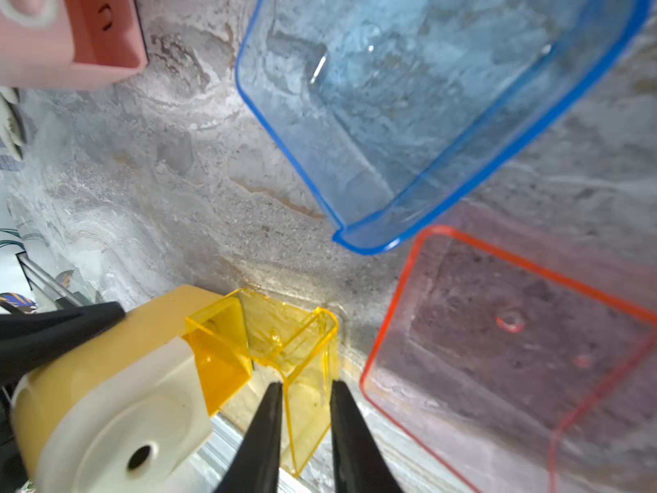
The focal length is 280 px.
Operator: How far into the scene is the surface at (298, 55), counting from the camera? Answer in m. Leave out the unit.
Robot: 0.085
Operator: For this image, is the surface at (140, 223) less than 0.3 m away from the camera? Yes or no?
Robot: Yes.
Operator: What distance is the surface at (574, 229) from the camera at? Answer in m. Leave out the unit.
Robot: 0.066
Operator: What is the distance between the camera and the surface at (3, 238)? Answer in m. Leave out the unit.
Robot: 0.424
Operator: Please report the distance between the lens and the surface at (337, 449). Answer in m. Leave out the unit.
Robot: 0.085
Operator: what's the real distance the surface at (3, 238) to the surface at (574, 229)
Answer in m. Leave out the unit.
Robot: 0.700
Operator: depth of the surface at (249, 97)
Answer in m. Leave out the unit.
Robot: 0.099
